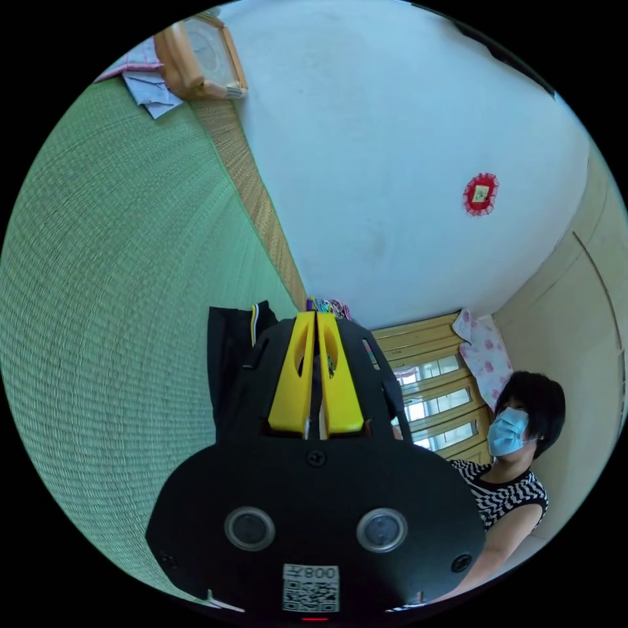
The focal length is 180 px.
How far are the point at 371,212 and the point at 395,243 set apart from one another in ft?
0.991

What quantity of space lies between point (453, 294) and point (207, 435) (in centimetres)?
219.5

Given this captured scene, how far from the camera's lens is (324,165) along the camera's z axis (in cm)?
63.5

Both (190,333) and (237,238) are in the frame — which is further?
(237,238)

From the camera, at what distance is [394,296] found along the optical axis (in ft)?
5.204

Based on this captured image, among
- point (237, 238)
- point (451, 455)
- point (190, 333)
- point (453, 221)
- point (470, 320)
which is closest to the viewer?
point (190, 333)

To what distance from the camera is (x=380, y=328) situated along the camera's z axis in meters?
2.190

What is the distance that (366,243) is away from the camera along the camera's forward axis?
104.3 centimetres

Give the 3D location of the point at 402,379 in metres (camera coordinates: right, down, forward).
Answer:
(0.978, 0.704, 1.902)

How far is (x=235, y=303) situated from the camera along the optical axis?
0.403 metres

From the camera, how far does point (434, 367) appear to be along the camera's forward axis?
6.074ft

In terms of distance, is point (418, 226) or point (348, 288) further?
point (348, 288)

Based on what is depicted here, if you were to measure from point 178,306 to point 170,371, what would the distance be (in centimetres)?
10.1

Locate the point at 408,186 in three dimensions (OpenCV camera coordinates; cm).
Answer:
(45.8, -65.6, 71.3)

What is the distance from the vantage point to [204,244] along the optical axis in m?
0.313

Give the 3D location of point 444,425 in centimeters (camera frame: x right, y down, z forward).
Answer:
(144.5, 122.5, 156.6)

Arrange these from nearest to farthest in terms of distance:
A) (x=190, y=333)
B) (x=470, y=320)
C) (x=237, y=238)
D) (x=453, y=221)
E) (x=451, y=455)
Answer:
1. (x=190, y=333)
2. (x=237, y=238)
3. (x=453, y=221)
4. (x=451, y=455)
5. (x=470, y=320)

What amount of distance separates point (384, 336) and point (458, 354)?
998mm

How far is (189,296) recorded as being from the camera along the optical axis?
0.265 meters

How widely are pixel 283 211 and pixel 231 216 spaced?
0.479 m

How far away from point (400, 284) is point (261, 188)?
49.24 inches

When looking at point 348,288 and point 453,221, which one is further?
point 348,288

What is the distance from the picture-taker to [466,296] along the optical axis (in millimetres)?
1679
